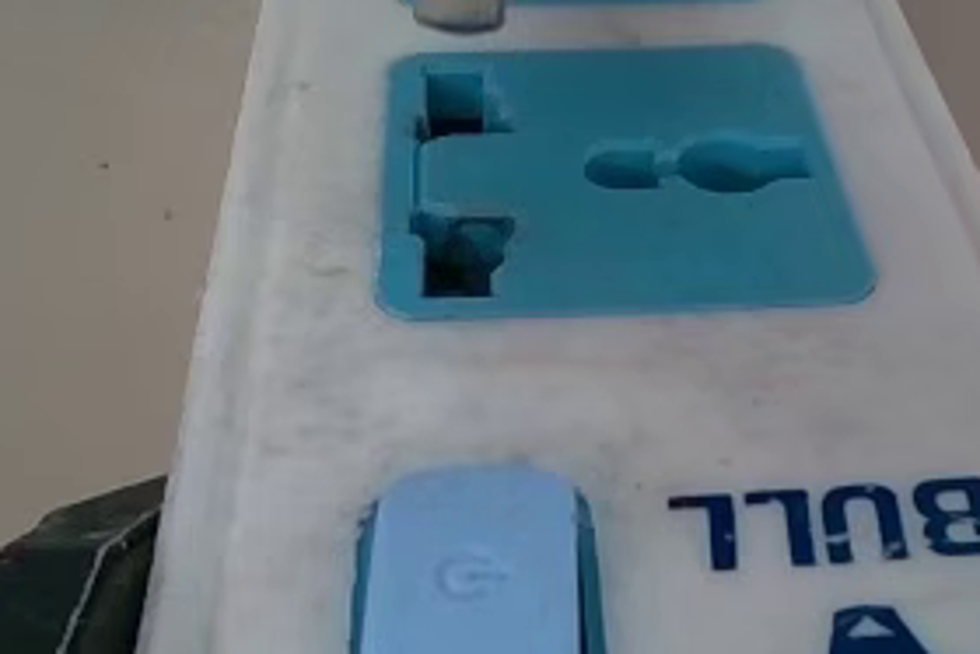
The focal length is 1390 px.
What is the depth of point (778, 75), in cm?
10.5
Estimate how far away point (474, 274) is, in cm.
9.3
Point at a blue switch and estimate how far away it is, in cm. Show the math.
Pixel: (470, 613)
Opposite edges: (358, 627), (582, 627)
Size in the image = 582 - 358 = 224 px
True size ≈ 1.1 cm
Distance = focal length * true size / size in the image = 1390 * 1.1 / 224 = 6.8 cm
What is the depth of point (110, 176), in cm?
16.3
